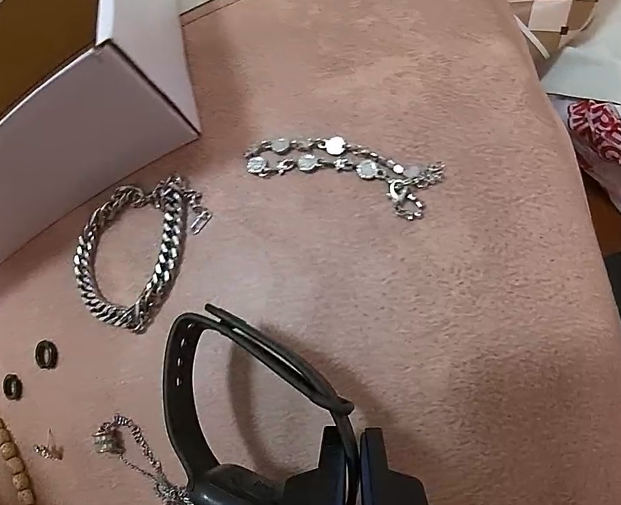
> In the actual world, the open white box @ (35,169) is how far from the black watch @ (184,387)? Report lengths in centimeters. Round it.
11
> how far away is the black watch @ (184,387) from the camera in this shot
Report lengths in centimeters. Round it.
13
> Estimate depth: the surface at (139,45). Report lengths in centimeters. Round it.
13
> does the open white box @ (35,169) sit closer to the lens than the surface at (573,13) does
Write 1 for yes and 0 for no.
1
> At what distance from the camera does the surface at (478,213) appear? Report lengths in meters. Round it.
0.14
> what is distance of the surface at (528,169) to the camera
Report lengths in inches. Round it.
6
